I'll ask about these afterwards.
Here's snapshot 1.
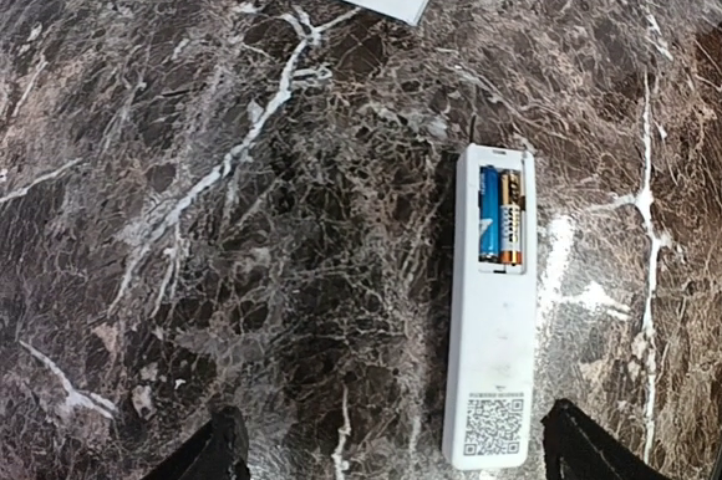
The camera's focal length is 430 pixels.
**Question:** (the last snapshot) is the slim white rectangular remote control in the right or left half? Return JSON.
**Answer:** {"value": "right"}

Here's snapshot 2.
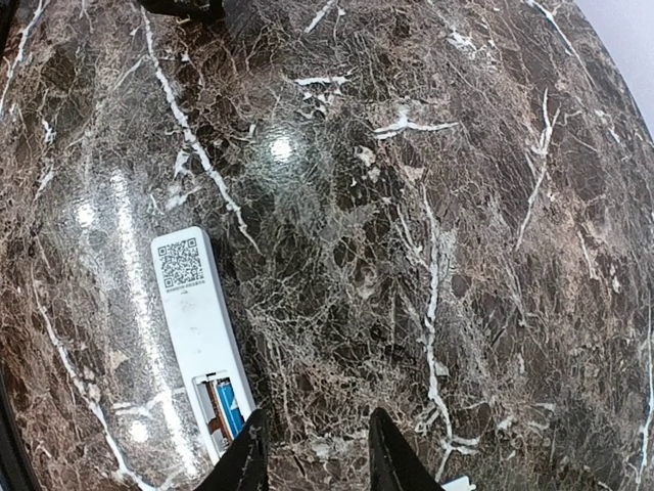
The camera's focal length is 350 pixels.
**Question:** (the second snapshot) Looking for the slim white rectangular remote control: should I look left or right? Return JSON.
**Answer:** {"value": "left"}

